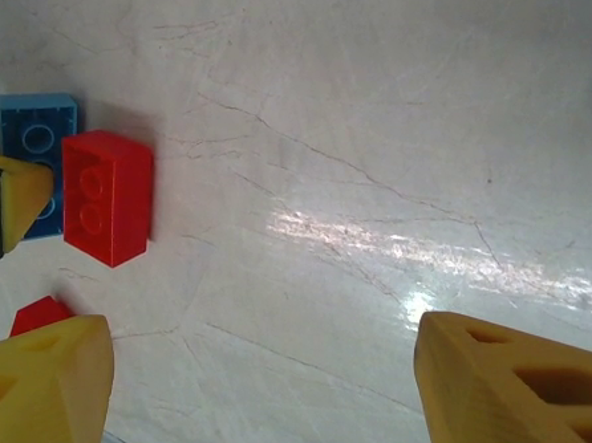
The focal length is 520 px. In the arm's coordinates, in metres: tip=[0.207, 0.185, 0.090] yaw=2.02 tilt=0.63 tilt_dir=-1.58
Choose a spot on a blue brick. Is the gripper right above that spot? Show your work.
Blue brick: at (31, 121)
Going straight down, the gripper lands at: (408, 215)
Error right in the image ≈ -0.160 m
Error up in the image ≈ 0.021 m
Image right, in the arm's axes = (cos(yaw), sin(yaw)) = (cos(2.02), sin(2.02)) = (-0.434, 0.901)
Image up, in the arm's axes = (-sin(yaw), cos(yaw)) = (-0.901, -0.434)
Move = error right × image right + error up × image up = -0.160 × (-0.434, 0.901) + 0.021 × (-0.901, -0.434) = (0.051, -0.153) m
New position = tip + move = (0.207, 0.185) + (0.051, -0.153) = (0.258, 0.032) m
Distance to move = √(0.051² + (-0.153)²) = 0.161 m
Lined up (within 0.02 m)? 0.161 ≥ 0.02, so no
